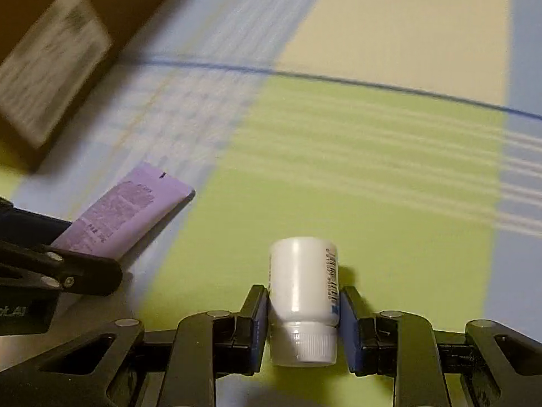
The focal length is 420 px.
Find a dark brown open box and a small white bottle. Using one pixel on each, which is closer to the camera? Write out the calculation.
Dark brown open box: at (25, 33), depth ≈ 20.6 cm
Small white bottle: at (304, 289), depth ≈ 13.1 cm
Compare the depths: 13.1 < 20.6
Closer: small white bottle
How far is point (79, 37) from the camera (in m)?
0.25
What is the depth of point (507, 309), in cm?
15.8
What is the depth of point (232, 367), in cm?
9.6
